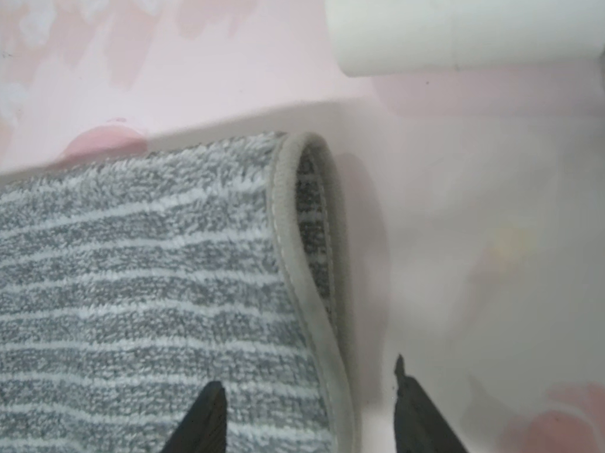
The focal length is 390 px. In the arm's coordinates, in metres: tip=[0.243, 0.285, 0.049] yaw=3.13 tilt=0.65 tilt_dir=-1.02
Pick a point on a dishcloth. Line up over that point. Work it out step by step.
Dishcloth: at (88, 289)
Going straight down, the gripper lands at: (338, 369)
Gap right in the picture: about -0.102 m
Gap up in the picture: about 0.014 m
Picture right, in the arm's axes = (cos(yaw), sin(yaw)) = (cos(3.13), sin(3.13)) = (-1.000, 0.012)
Picture up, in the arm's axes = (-sin(yaw), cos(yaw)) = (-0.012, -1.000)
Move = gap right * picture right + gap up * picture up = -0.102 * (-1.000, 0.012) + 0.014 * (-0.012, -1.000) = (0.102, -0.015) m
New position = tip + move = (0.243, 0.285) + (0.102, -0.015) = (0.345, 0.270) m
Distance to move = sqrt(0.102^2 + (-0.015)^2) = 0.103 m
Lined up to begin with (within 0.02 m)? 0.103 >= 0.02, so no
